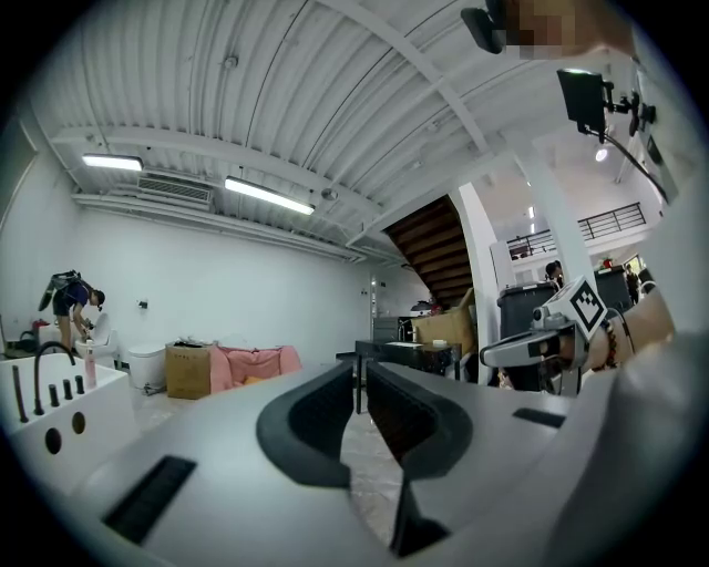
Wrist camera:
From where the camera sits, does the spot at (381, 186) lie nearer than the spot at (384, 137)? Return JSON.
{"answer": false}

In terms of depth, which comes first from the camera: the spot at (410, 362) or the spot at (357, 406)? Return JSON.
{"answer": "spot at (410, 362)"}

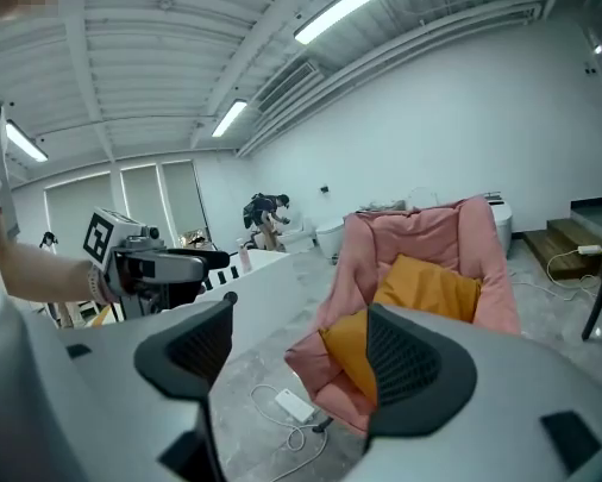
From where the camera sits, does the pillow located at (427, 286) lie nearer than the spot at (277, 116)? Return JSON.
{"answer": true}

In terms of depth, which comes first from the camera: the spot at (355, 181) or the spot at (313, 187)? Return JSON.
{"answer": "spot at (355, 181)"}

